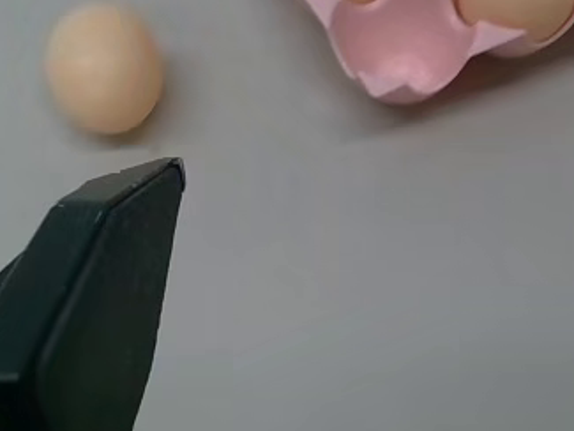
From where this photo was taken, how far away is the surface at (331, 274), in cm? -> 20.8 cm
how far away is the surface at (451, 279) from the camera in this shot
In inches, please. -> 8.0 in
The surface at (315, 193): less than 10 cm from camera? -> no
